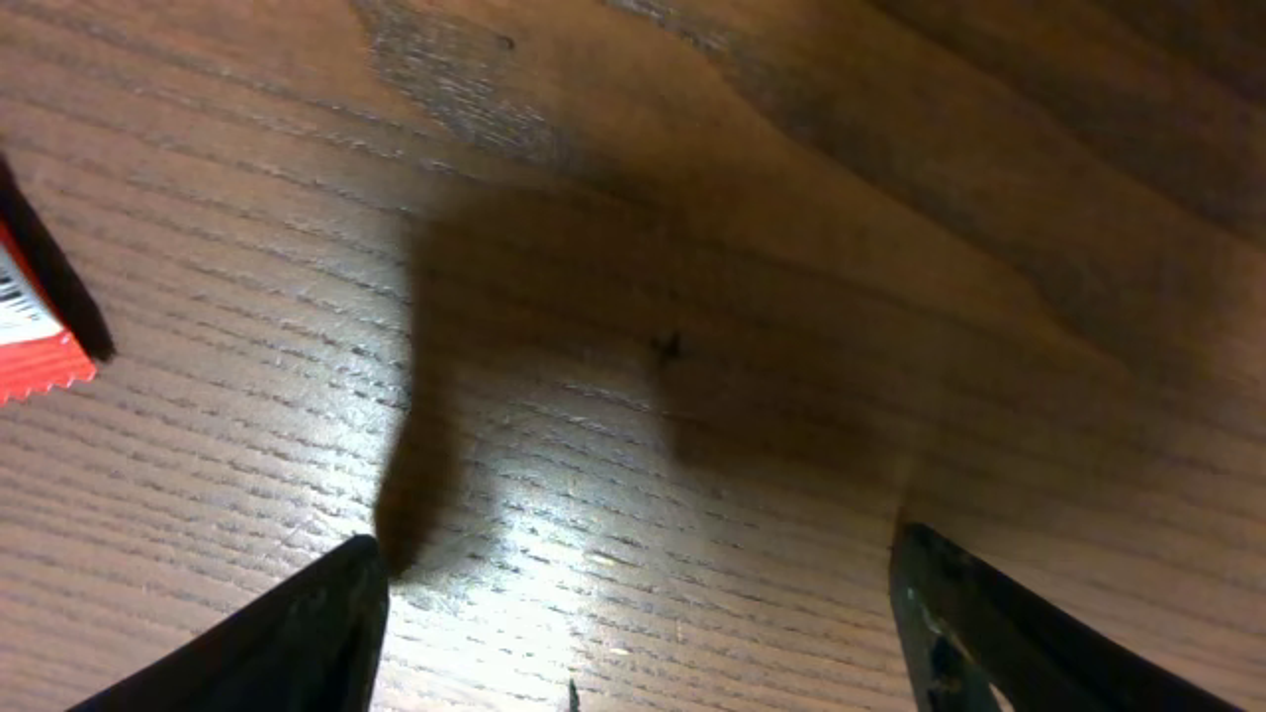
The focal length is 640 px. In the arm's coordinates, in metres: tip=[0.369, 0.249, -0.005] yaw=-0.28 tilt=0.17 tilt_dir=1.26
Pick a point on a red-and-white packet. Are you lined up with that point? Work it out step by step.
Red-and-white packet: pixel (46, 362)
Where the gripper would land: (626, 569)
Gap right in the image ≈ -0.079 m
Gap up in the image ≈ 0.033 m
Image right, in the arm's axes = (cos(yaw), sin(yaw)) = (cos(-0.28), sin(-0.28)) = (0.961, -0.276)
Image up, in the arm's axes = (-sin(yaw), cos(yaw)) = (0.276, 0.961)
Move = gap right × image right + gap up × image up = -0.079 × (0.961, -0.276) + 0.033 × (0.276, 0.961) = (-0.067, 0.054) m
New position = tip + move = (0.369, 0.249) + (-0.067, 0.054) = (0.302, 0.303) m
Distance to move = √((-0.067)² + 0.054²) = 0.086 m
Lined up (within 0.02 m)? 0.086 ≥ 0.02, so no
